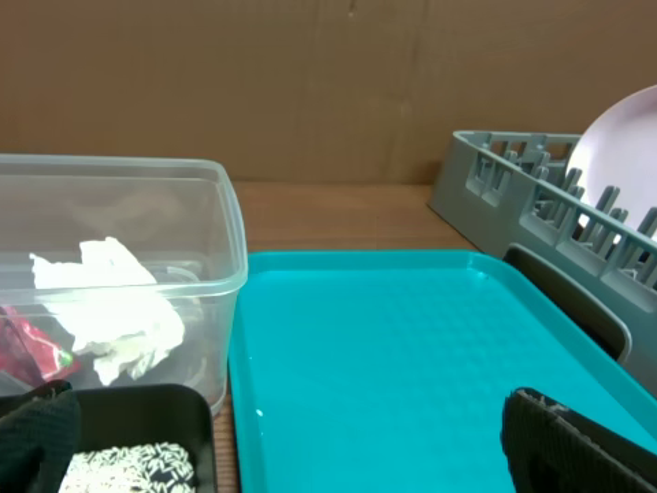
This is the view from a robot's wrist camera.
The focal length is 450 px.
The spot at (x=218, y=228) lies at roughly 33.4 centimetres from the camera.
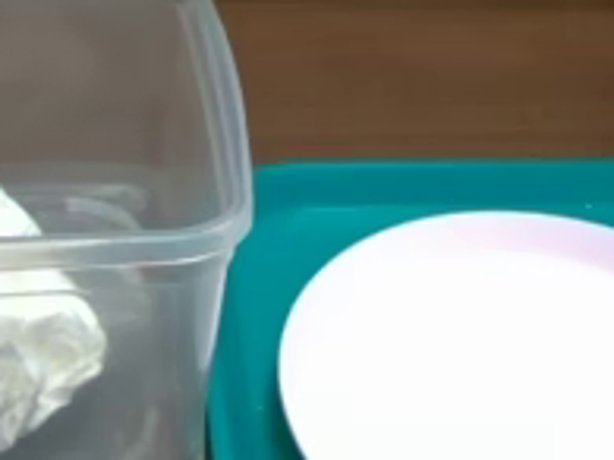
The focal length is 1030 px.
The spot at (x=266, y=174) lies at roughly 42.6 centimetres from the camera.
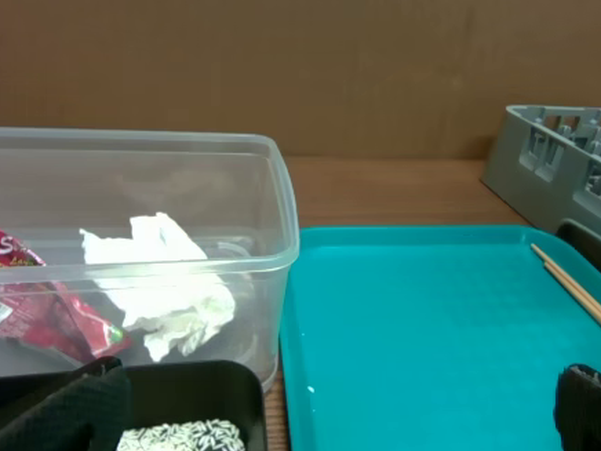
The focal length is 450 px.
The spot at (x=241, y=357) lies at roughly 27.3 centimetres from the camera.
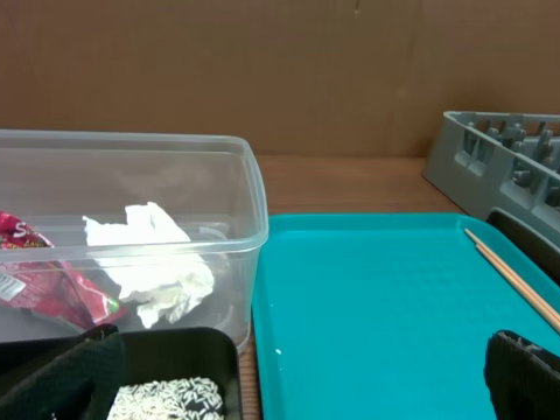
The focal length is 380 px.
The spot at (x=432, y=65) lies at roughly 58.6 centimetres from the camera.
